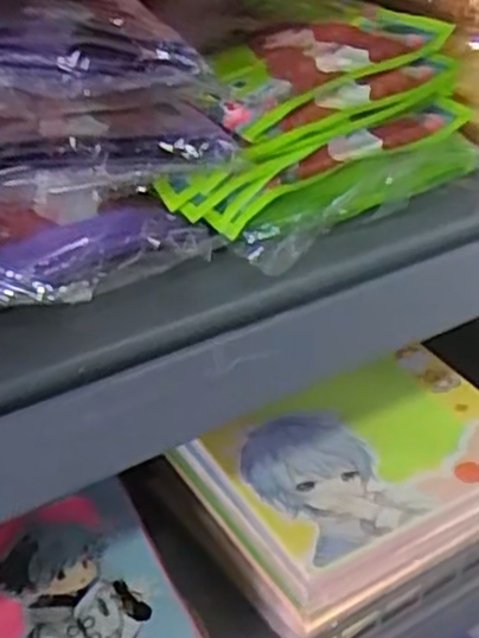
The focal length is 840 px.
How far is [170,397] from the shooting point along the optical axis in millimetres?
263

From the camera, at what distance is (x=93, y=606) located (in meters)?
0.421

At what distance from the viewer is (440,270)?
0.313m

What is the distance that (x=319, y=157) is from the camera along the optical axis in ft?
1.009

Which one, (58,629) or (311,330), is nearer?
(311,330)

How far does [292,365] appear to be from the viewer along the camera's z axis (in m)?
0.283

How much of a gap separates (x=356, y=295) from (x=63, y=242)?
0.329 feet

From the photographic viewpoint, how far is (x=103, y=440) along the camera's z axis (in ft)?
0.841

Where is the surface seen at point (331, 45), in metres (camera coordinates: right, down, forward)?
(0.036, -0.104, 0.326)

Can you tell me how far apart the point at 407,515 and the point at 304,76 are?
0.761 ft

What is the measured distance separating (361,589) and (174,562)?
0.416 feet

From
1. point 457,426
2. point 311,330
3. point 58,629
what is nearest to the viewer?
point 311,330

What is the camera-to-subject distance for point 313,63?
318 mm

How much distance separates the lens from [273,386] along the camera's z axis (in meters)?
0.279

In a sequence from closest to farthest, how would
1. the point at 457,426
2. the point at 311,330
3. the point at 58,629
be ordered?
the point at 311,330 < the point at 58,629 < the point at 457,426

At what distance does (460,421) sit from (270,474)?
0.397 ft

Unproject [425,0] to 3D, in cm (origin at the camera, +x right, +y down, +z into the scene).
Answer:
(8.0, -13.6, 36.2)

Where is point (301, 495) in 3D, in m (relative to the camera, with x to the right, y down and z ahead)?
(0.034, 0.094, 0.442)

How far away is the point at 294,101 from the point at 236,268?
61 millimetres

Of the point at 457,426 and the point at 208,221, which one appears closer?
the point at 208,221

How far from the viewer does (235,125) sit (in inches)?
11.58

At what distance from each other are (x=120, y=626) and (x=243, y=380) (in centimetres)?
19.8
